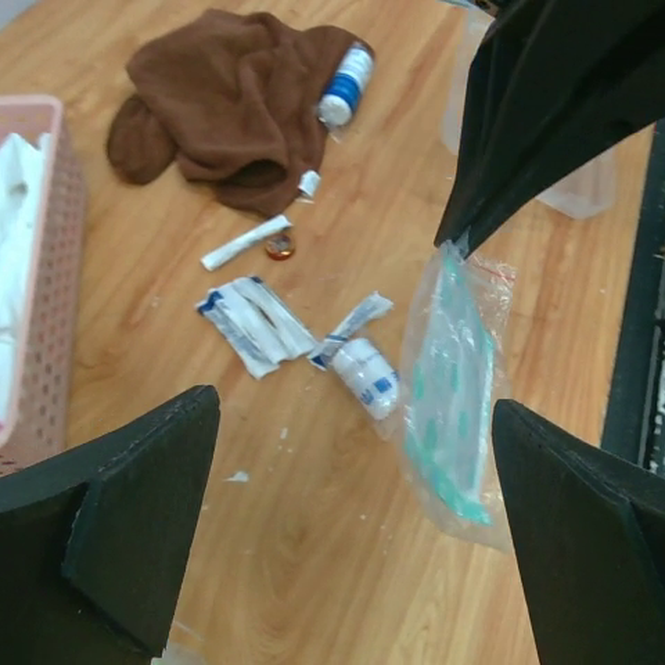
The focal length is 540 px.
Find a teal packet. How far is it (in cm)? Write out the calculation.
Pixel: (452, 345)
Opposite edges: (454, 536), (458, 250)
Span in the image = sqrt((458 - 454)**2 + (536 - 250)**2) = 286 px
Actual span ~ 10.6 cm
Depth = focal length * actual span / span in the image = 540 * 10.6 / 286 = 20.0 cm
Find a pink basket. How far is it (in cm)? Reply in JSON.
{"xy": [33, 435], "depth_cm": 31.9}
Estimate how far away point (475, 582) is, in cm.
33.8
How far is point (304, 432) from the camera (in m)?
0.381
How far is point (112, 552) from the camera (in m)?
0.087
